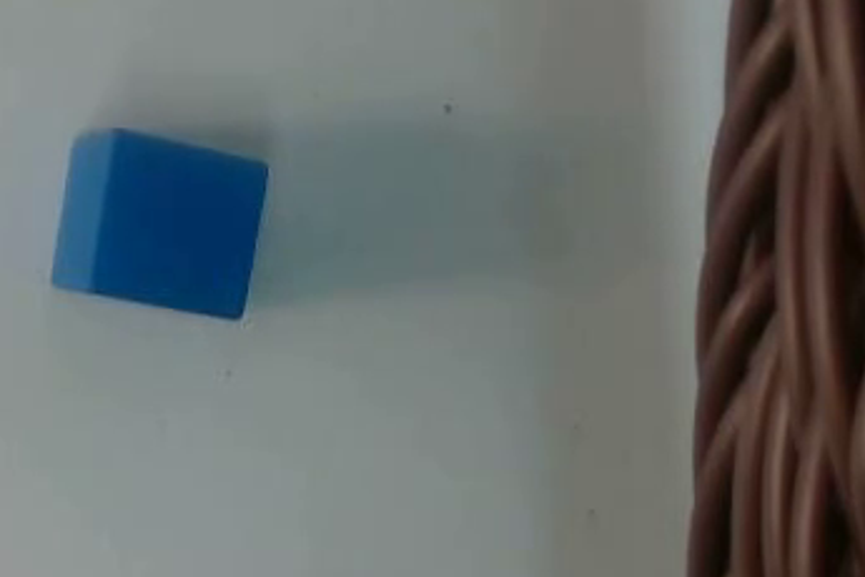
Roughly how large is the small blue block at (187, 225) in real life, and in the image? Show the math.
Real span ≈ 3.7 cm
Endpoints: (61, 203), (256, 238)
Span in the image = √((256 - 61)² + (238 - 203)²) = 198 px
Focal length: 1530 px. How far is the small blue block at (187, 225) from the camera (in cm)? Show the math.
Depth = focal length × real span / span in the image = 1530 × 3.7 / 198 = 28.6 cm
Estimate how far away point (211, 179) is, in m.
0.272
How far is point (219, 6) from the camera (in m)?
0.299
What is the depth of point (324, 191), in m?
0.309
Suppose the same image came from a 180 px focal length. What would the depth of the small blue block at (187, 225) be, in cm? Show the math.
Depth = focal length × real span / span in the image = 180 × 3.7 / 198 = 3.4 cm
